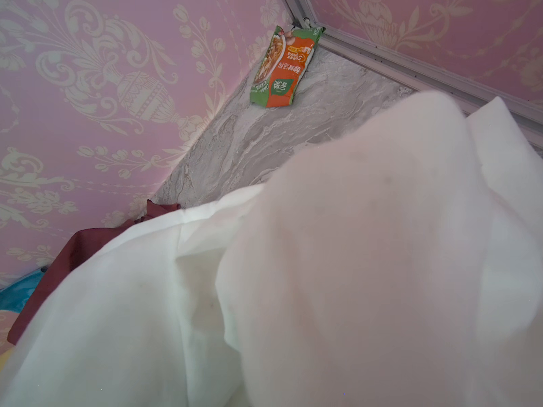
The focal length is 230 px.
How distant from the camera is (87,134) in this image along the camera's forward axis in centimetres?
45.3

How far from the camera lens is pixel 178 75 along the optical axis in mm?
455

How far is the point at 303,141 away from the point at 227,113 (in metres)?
0.216

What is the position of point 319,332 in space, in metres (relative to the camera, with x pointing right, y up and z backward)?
(0.021, -0.053, -0.100)

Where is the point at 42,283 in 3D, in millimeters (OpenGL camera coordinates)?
(-357, -117, -403)

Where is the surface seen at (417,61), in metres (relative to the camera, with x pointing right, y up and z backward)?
(0.216, 0.197, -0.313)

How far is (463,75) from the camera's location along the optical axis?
26.9cm

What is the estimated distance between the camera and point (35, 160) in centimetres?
44.5

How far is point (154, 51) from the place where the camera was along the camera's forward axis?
0.417 m

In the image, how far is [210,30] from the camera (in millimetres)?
431

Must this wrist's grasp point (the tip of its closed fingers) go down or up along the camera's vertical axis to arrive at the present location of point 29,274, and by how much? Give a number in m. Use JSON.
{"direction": "down", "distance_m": 0.098}

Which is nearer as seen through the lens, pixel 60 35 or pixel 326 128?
pixel 326 128

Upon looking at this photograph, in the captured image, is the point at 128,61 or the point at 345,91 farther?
the point at 128,61

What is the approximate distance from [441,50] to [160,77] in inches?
18.13

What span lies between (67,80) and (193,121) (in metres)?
0.199

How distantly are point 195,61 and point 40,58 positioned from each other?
0.216m

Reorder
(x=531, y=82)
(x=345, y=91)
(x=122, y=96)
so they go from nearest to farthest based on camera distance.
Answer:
1. (x=531, y=82)
2. (x=345, y=91)
3. (x=122, y=96)

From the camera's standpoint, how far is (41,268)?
1.897 feet

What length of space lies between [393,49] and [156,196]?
53.8cm

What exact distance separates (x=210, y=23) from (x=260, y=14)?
10.1cm

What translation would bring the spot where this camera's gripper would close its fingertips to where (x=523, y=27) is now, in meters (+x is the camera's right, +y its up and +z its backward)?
(0.220, 0.198, -0.086)

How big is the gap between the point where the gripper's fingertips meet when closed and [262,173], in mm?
290

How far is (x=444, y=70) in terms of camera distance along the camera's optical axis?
28.7cm

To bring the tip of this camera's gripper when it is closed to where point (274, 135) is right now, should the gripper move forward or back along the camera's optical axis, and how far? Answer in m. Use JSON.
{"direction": "forward", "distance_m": 0.285}

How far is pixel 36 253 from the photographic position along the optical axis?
55.4 centimetres

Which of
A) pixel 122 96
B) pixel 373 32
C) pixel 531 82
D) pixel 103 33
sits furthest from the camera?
pixel 122 96

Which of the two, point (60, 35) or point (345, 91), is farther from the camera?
point (60, 35)
